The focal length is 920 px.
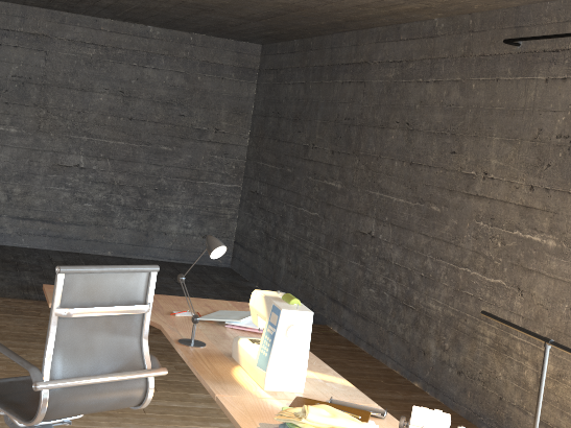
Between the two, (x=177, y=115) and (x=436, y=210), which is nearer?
(x=436, y=210)

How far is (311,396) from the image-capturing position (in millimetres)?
3020

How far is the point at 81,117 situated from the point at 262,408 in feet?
25.0

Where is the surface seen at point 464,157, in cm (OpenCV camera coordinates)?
(115, -37, 607)

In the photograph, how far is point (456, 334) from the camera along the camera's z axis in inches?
235

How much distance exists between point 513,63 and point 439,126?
89 cm

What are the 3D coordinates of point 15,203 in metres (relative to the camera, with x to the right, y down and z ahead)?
(-2.92, -0.11, 9.82)

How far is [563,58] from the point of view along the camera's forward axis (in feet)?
17.0

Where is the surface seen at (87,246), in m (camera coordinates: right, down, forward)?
(-2.19, 0.37, 10.13)

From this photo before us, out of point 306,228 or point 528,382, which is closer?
point 528,382

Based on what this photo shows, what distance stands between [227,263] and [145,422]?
19.5 feet

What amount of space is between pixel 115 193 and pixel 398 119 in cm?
420

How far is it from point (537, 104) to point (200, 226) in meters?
5.74

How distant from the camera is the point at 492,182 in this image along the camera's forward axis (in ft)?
18.8

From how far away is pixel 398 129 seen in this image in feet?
23.0

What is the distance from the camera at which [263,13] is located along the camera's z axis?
24.8ft

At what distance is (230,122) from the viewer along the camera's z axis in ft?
34.4

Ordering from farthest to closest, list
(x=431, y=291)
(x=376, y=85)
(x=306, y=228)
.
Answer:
1. (x=306, y=228)
2. (x=376, y=85)
3. (x=431, y=291)

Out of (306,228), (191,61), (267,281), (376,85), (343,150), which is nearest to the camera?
(376,85)

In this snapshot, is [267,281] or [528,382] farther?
[267,281]

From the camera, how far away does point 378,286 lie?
706 centimetres

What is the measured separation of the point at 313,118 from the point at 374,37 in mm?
1328

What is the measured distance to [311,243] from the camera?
8.41m
